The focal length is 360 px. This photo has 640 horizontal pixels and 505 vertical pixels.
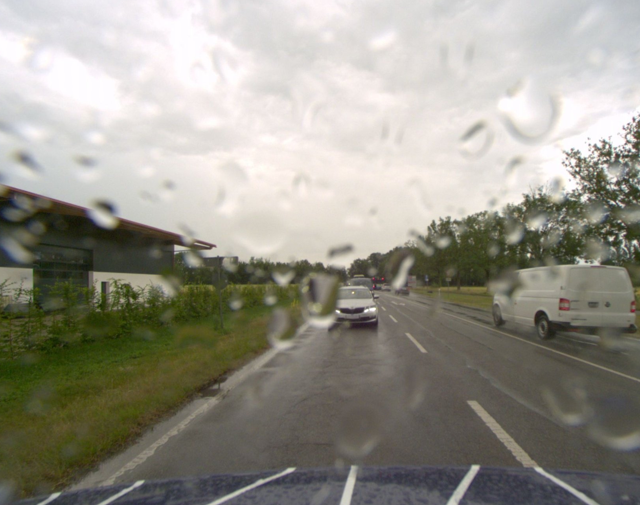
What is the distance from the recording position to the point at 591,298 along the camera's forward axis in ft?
22.2

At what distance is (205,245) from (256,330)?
121 ft

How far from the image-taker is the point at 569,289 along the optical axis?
7.53 meters

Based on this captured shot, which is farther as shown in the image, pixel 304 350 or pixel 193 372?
pixel 304 350

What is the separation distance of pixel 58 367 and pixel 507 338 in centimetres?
1118

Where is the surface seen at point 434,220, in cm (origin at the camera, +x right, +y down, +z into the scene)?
(2095, -572, 6368)

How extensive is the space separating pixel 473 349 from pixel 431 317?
7.59m

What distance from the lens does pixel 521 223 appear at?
32.7m

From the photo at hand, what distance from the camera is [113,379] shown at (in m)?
7.67

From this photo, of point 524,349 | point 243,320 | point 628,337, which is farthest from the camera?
point 243,320

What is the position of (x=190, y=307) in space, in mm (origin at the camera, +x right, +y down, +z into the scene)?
(-5656, 2539, 16526)

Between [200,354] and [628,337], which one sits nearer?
[628,337]

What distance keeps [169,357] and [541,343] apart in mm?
9512

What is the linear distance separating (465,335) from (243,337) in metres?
6.99

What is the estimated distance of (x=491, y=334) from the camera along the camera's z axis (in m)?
10.2

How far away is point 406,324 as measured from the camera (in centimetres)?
1314

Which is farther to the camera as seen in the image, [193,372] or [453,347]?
[453,347]

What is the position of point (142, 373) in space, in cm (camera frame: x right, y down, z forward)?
(-378, 266, 798)

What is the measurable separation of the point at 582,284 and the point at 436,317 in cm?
872

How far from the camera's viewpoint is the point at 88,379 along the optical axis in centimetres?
795

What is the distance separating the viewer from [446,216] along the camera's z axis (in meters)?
62.1

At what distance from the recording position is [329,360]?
7614mm

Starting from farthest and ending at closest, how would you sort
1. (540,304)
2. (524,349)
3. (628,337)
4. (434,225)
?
1. (434,225)
2. (540,304)
3. (524,349)
4. (628,337)
